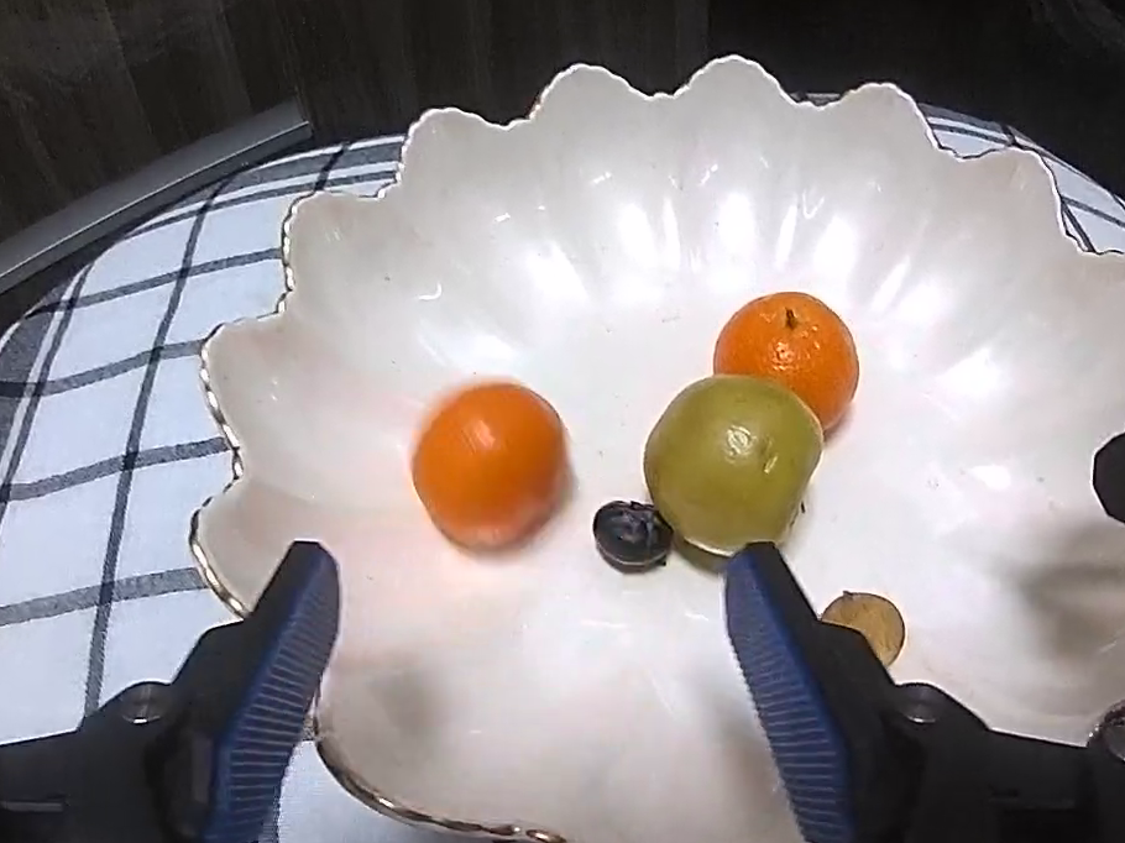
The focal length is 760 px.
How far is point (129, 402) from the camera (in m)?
0.27
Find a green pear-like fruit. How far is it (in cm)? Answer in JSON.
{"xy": [733, 464], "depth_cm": 18.0}
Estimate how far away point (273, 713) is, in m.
0.08
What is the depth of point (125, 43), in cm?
44.5
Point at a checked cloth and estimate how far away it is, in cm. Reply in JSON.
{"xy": [82, 387], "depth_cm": 28.1}
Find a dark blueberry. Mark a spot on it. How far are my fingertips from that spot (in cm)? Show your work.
Where the fingertips would meet: pixel (525, 561), depth ≈ 13.1 cm
Dark blueberry: pixel (632, 535), depth ≈ 19.9 cm
Ahead = object depth − fingertip depth = 19.9 − 13.1 = 6.8 cm
Right of the fingertips ≈ 2.9 cm
Down from the fingertips ≈ 1.1 cm
Straight-line distance = √(ahead² + right² + down²) = √(6.8² + 2.9² + 1.1²) = 7.5 cm
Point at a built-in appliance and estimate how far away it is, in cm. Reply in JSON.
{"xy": [1036, 16], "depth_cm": 40.1}
